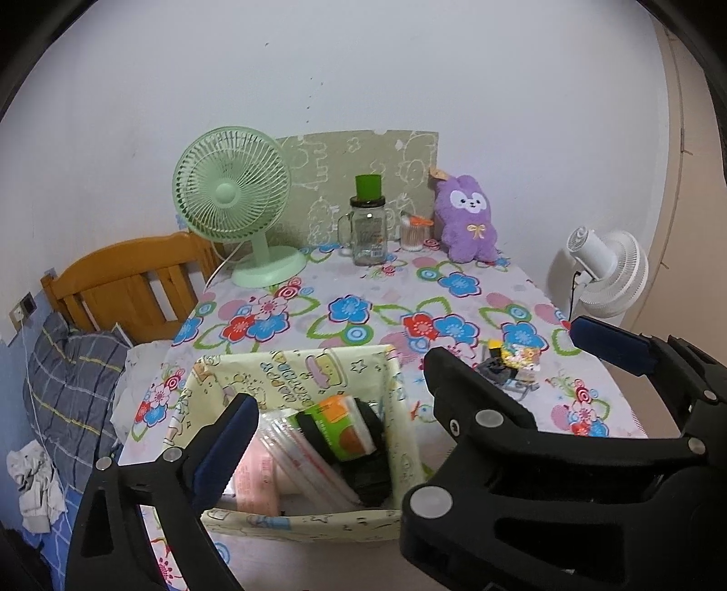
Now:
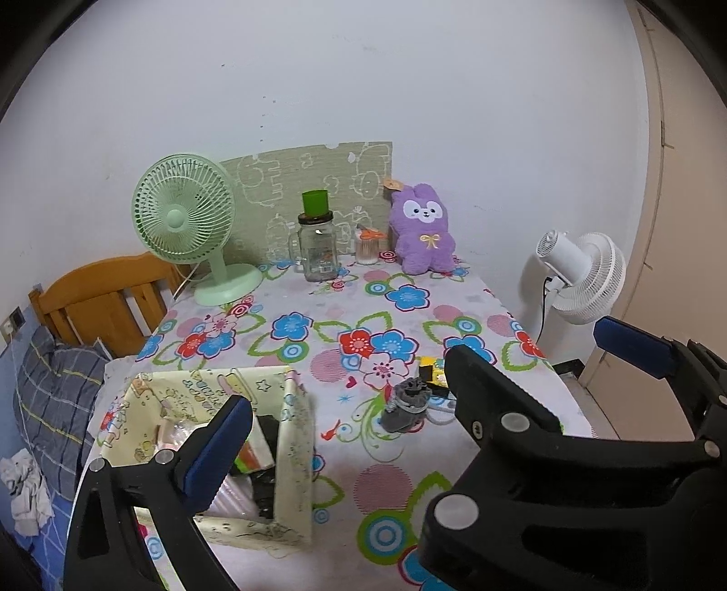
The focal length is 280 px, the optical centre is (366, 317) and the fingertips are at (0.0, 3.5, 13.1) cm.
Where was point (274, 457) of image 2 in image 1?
[379, 441]
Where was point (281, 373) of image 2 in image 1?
[382, 351]
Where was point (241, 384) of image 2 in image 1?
[333, 365]
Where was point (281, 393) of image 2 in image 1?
[376, 373]
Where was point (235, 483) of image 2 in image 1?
[335, 472]
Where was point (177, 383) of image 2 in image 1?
[252, 367]
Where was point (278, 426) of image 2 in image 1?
[386, 407]
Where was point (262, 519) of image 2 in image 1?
[372, 509]
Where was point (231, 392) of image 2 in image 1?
[319, 375]
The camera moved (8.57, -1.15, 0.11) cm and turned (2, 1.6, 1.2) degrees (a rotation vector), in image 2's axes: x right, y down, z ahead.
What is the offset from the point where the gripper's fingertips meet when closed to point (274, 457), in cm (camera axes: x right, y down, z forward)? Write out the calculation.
In image 1: (379, 441)
Lens distortion: too large to triangulate
Estimated depth ≈ 22.7 cm
Right of the camera ≈ -8.5 cm
Down from the camera ≈ 12.9 cm
Offset = (right, down, depth) - fingertips = (-8.5, 12.9, 22.7) - (0.0, 3.5, 13.1) = (-8.5, 9.4, 9.6) cm
Between the fingers? no
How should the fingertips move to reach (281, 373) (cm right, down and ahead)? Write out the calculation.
In image 1: (382, 351)
Lens distortion: small
With the camera's turn undone = (382, 351) rotated by (-2, -1.6, -1.2) degrees = (375, 361)
Disparity in x = 375 - 281 = 94 px
Pixels from centre = 375 - 366 = 9 px
Depth = (focal length · move right - pixels from centre · move ahead) / disparity = (280 · 8.57 - 9 · 0.11) / 94 = (2399.6 - 0.99) / 94 = 2398.61 / 94 = 25.5 cm
Right of the camera ≈ -8.1 cm
Down from the camera ≈ 5.2 cm
Offset = (right, down, depth) - fingertips = (-8.1, 5.2, 25.5) - (0.0, 3.5, 13.1) = (-8.1, 1.7, 12.4) cm
Between the fingers? no
